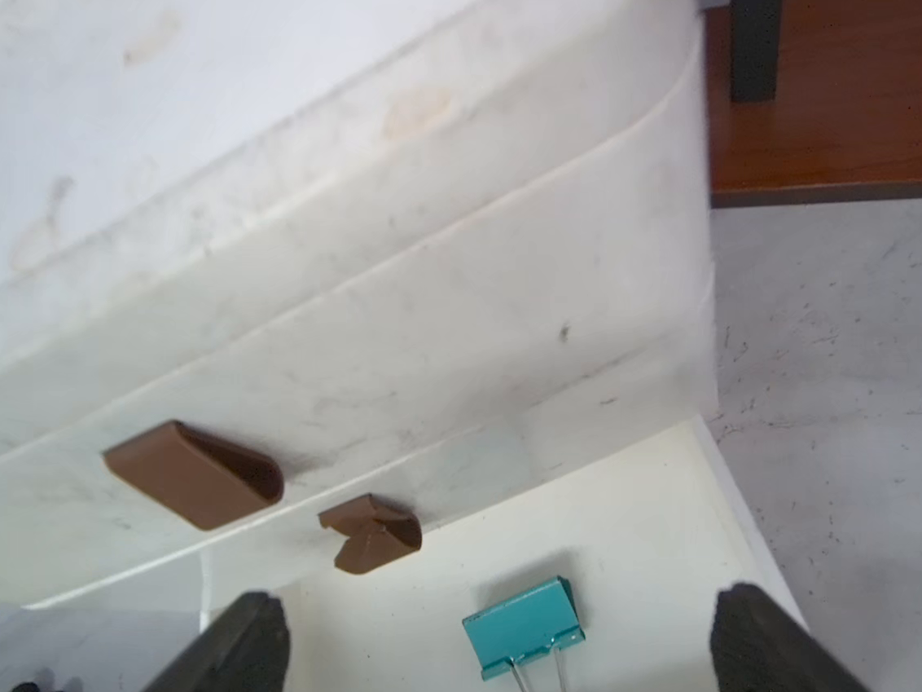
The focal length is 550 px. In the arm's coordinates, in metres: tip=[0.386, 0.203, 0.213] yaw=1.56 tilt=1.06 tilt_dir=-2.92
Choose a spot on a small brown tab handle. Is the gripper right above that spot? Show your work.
Small brown tab handle: pixel (380, 528)
Where the gripper would land: (657, 650)
Error right in the picture ≈ -0.070 m
Error up in the picture ≈ 0.030 m
Picture right, in the arm's axes = (cos(yaw), sin(yaw)) = (cos(1.56), sin(1.56)) = (0.011, 1.000)
Picture up, in the arm's axes = (-sin(yaw), cos(yaw)) = (-1.000, 0.011)
Move = error right × picture right + error up × picture up = -0.070 × (0.011, 1.000) + 0.030 × (-1.000, 0.011) = (-0.031, -0.070) m
Goal = tip + move = (0.386, 0.203) + (-0.031, -0.070) = (0.355, 0.133) m
Length of the move = √((-0.031)² + (-0.070)²) = 0.077 m
Lined up (within 0.02 m)? 0.077 ≥ 0.02, so no
